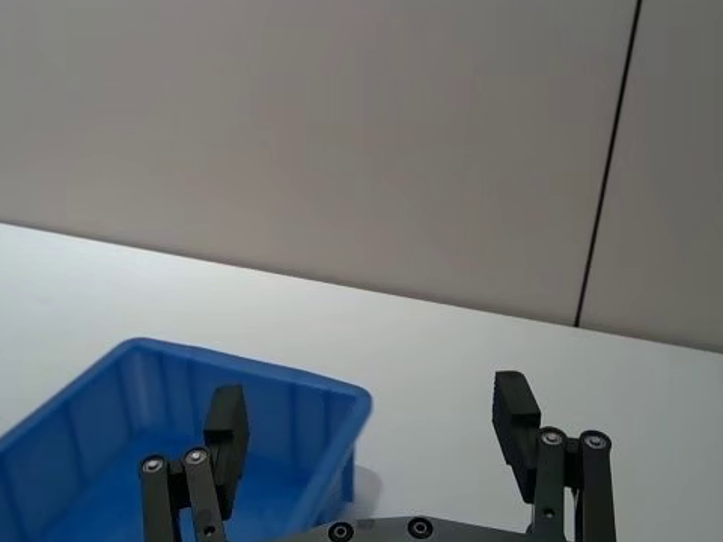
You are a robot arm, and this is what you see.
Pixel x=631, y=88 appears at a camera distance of 476 millimeters.
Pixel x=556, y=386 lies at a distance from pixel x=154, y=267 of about 434 millimeters.
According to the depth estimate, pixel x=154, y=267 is 656 millimeters from the camera.
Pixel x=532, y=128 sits 515 millimeters from the camera.
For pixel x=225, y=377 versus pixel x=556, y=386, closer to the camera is pixel x=225, y=377.
